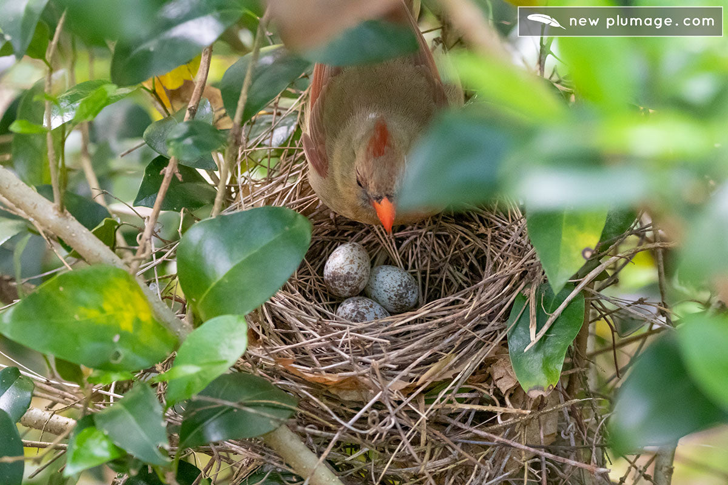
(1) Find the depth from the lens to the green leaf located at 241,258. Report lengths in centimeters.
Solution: 29.7 cm
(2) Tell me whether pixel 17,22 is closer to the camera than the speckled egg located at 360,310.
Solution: yes
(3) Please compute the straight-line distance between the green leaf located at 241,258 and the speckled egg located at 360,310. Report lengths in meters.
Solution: 0.145 m
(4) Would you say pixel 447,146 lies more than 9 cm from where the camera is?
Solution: yes
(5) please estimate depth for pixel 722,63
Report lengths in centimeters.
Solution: 21.8 cm
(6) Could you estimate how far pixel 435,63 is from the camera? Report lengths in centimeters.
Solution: 46.3 cm
